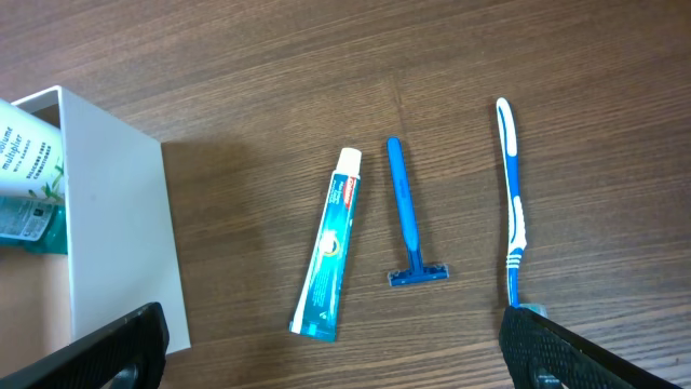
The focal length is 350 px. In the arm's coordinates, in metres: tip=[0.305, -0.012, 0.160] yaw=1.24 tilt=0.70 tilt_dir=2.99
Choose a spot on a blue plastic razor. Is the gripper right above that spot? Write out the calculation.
Blue plastic razor: pixel (421, 273)
Where the gripper would land: (377, 298)
Offset right in the image ≈ 0.032 m
Offset up in the image ≈ 0.017 m
Image right, in the arm's axes = (cos(yaw), sin(yaw)) = (cos(1.24), sin(1.24)) = (0.325, 0.946)
Image up, in the arm's axes = (-sin(yaw), cos(yaw)) = (-0.946, 0.325)
Move = offset right × image right + offset up × image up = 0.032 × (0.325, 0.946) + 0.017 × (-0.946, 0.325) = (-0.006, 0.036) m
Goal = tip + move = (0.305, -0.012) + (-0.006, 0.036) = (0.299, 0.024) m
Distance to move = √((-0.006)² + 0.036²) = 0.036 m
Lined up (within 0.02 m)? 0.036 ≥ 0.02, so no
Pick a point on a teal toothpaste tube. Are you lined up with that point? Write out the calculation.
Teal toothpaste tube: pixel (313, 323)
Where the gripper would land: (377, 298)
Offset right in the image ≈ -0.047 m
Offset up in the image ≈ -0.018 m
Image right, in the arm's axes = (cos(yaw), sin(yaw)) = (cos(1.24), sin(1.24)) = (0.325, 0.946)
Image up, in the arm's axes = (-sin(yaw), cos(yaw)) = (-0.946, 0.325)
Move = offset right × image right + offset up × image up = -0.047 × (0.325, 0.946) + (-0.018) × (-0.946, 0.325) = (0.002, -0.050) m
Goal = tip + move = (0.305, -0.012) + (0.002, -0.050) = (0.307, -0.062) m
Distance to move = √(0.002² + (-0.050)²) = 0.050 m
Lined up (within 0.02 m)? 0.050 ≥ 0.02, so no
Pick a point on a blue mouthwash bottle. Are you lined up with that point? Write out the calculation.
Blue mouthwash bottle: pixel (32, 219)
Where the gripper would land: (377, 298)
Offset right in the image ≈ -0.261 m
Offset up in the image ≈ 0.056 m
Image right, in the arm's axes = (cos(yaw), sin(yaw)) = (cos(1.24), sin(1.24)) = (0.325, 0.946)
Image up, in the arm's axes = (-sin(yaw), cos(yaw)) = (-0.946, 0.325)
Move = offset right × image right + offset up × image up = -0.261 × (0.325, 0.946) + 0.056 × (-0.946, 0.325) = (-0.138, -0.229) m
Goal = tip + move = (0.305, -0.012) + (-0.138, -0.229) = (0.167, -0.241) m
Distance to move = √((-0.138)² + (-0.229)²) = 0.267 m
Lined up (within 0.02 m)? 0.267 ≥ 0.02, so no
